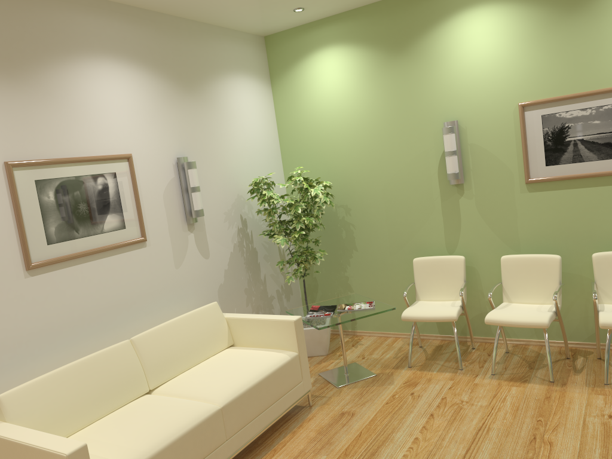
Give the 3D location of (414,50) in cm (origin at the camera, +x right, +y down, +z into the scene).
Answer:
(102, -167, 496)

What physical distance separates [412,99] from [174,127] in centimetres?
223

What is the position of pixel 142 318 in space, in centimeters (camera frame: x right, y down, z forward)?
(-128, 70, 416)

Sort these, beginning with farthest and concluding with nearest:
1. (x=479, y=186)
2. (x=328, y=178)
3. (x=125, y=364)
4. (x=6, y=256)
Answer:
1. (x=328, y=178)
2. (x=479, y=186)
3. (x=125, y=364)
4. (x=6, y=256)

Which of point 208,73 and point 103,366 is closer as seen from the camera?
point 103,366

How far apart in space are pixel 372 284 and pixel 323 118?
183 centimetres

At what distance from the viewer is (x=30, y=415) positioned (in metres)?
2.98

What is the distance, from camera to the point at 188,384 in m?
3.67

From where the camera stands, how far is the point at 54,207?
358 centimetres

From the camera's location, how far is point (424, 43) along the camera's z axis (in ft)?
16.1

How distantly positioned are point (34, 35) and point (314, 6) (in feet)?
8.18

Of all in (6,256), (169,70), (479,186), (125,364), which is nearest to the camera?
(6,256)

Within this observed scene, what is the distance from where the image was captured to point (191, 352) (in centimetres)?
401

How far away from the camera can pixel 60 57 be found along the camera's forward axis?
369 cm

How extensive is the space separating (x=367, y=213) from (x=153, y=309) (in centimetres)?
237

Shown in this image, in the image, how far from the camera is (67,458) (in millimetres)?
2439

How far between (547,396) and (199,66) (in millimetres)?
3987

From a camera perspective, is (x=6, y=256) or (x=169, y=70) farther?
(x=169, y=70)

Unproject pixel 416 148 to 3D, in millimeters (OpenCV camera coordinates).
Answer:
(1069, -781, 5108)

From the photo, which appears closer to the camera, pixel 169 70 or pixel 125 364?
pixel 125 364

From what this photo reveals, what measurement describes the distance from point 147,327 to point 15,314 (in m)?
1.07

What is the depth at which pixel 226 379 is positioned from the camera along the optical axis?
3667 millimetres

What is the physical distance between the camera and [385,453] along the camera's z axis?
3415mm
